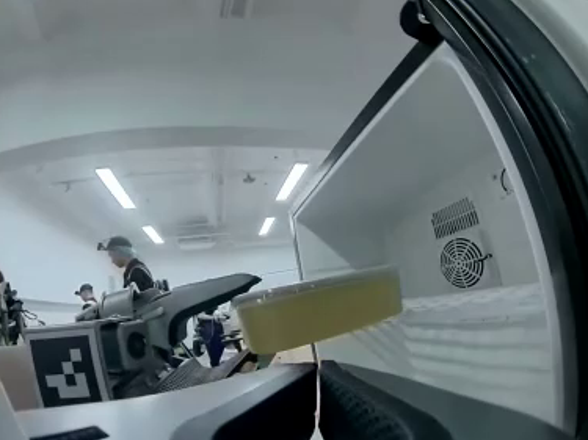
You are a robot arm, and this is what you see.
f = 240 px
Query: How long is the container physically? Tell me briefly.
Result: Roughly 14.0 cm at its longest.
